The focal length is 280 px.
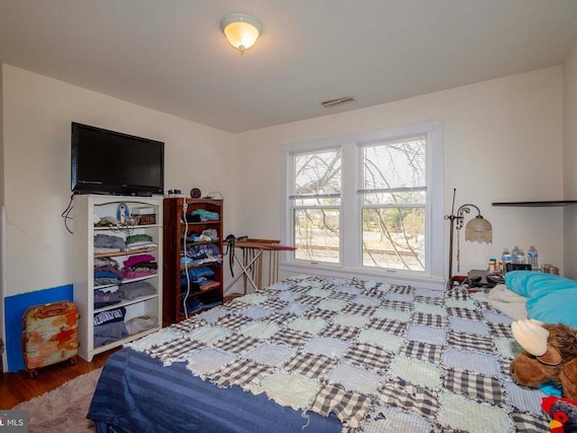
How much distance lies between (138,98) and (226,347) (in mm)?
2863

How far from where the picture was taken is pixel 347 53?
7.15 feet

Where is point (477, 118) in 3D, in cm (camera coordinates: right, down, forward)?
(181, -95, 275)

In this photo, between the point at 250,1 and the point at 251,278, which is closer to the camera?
the point at 250,1

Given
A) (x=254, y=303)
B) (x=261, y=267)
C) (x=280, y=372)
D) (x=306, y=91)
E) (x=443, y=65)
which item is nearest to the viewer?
(x=280, y=372)

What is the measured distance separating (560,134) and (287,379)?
3016 millimetres

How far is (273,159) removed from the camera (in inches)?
159

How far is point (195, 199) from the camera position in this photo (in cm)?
336

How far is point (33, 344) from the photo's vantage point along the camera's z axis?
7.26 feet

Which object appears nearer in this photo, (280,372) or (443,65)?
(280,372)

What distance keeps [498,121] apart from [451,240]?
119 cm

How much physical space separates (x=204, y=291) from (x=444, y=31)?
3459mm

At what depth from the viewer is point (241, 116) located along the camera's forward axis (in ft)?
11.7

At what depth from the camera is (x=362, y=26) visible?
1871 mm

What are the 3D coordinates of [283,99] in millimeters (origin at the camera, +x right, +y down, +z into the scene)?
(-59, -1275, 3070)

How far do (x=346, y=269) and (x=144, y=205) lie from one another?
2497 mm

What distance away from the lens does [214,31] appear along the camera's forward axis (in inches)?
74.4

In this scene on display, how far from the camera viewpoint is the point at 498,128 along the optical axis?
267 centimetres

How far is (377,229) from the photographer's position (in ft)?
11.1

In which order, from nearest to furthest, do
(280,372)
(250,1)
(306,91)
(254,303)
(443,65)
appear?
(280,372), (250,1), (254,303), (443,65), (306,91)

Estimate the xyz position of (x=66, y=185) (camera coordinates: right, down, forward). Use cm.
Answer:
(-212, -30, 263)

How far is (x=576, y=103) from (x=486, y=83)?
2.47ft

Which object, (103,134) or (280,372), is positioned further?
(103,134)
